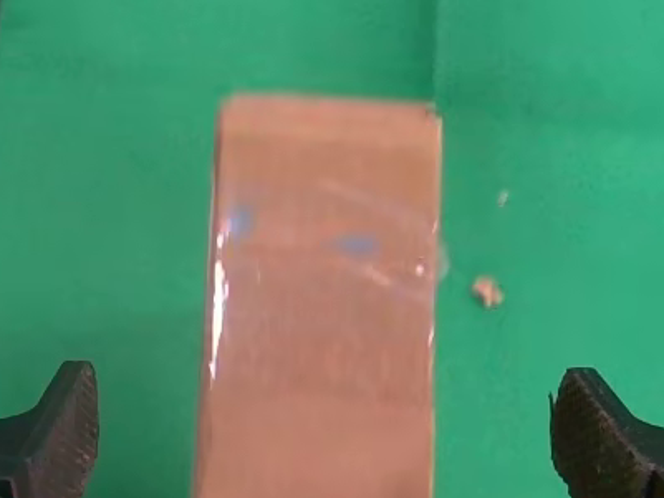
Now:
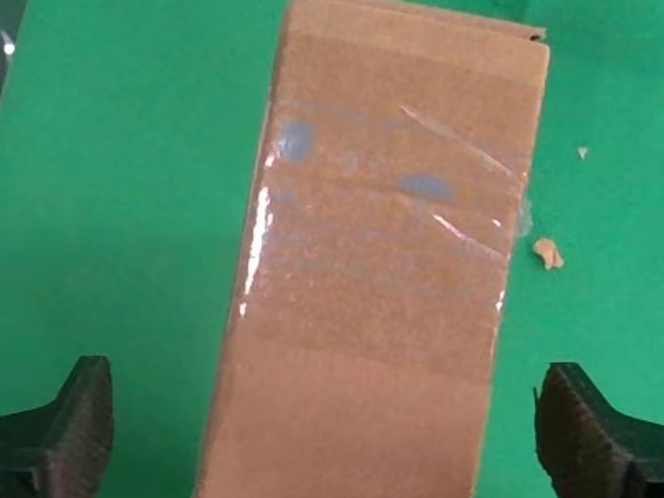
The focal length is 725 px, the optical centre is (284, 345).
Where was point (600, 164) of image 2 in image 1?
[519, 207]
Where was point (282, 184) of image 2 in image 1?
[233, 258]
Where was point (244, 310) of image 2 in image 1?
[214, 368]
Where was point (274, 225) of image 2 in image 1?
[230, 293]
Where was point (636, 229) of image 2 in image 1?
[561, 261]
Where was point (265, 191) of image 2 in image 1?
[220, 265]
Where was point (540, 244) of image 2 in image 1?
[479, 281]
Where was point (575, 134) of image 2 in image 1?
[493, 185]
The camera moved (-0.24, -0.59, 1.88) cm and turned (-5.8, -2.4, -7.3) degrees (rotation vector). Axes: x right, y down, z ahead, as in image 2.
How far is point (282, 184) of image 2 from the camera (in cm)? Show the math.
Match in image 1: (233, 258)
Lens distortion: small
Without the rotation = (233, 258) rotated by (5.8, 2.4, 7.3) degrees = (279, 179)
Disparity in y = 179 − 184 = -5 px, too small to triangulate
Depth by eye ≈ 13.7 cm
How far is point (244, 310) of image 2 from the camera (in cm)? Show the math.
Match in image 1: (214, 368)
Lens distortion: small
Without the rotation = (214, 368) rotated by (5.8, 2.4, 7.3) degrees = (247, 288)
Disparity in y = 288 − 310 = -22 px
Pixels from centre = 288 − 345 = -57 px
Depth = (focal length × move down − pixels from centre × move ahead) ÷ disparity = (725 × (-0.59) − (-57) × 1.88) ÷ (-22) = (-427.75 − (-107.16)) ÷ (-22) = -320.59 ÷ (-22) = 14.6 cm
